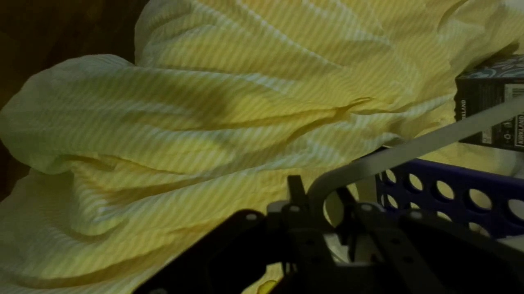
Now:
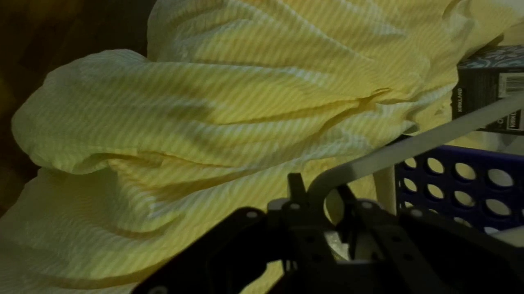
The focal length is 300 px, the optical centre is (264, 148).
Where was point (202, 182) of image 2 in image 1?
[154, 188]
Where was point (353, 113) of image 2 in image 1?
[327, 122]
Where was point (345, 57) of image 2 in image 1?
[313, 64]
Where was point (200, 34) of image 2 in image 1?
[167, 39]
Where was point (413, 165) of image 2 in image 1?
[393, 179]
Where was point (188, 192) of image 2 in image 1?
[140, 197]
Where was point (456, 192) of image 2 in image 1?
[438, 213]
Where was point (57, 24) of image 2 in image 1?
[78, 31]
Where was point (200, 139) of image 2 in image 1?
[153, 145]
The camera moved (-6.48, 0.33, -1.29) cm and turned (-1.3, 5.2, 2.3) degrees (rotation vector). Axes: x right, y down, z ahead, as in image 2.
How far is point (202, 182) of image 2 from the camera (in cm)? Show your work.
Match in image 1: (154, 188)
Lens distortion: small
With the camera's turn undone = (154, 188) rotated by (1.3, -5.2, -2.3) degrees = (124, 188)
Parallax in x = 124 − 202 = -78 px
Pixels from centre = 124 − 264 = -140 px
Depth = (focal length × move right − pixels from centre × move ahead) / parallax = (300 × (-6.48) − (-140) × (-1.29)) / (-78) = (-1944 − 180.6) / (-78) = -2124.6 / (-78) = 27.2 cm
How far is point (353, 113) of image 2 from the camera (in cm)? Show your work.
Match in image 1: (327, 122)
Lens distortion: small
With the camera's turn undone = (327, 122) rotated by (1.3, -5.2, -2.3) degrees = (298, 114)
Parallax in x = 298 − 353 = -55 px
Pixels from centre = 298 − 264 = 34 px
Depth = (focal length × move right − pixels from centre × move ahead) / parallax = (300 × (-6.48) − 34 × (-1.29)) / (-55) = (-1944 − (-43.86)) / (-55) = -1900.14 / (-55) = 34.5 cm
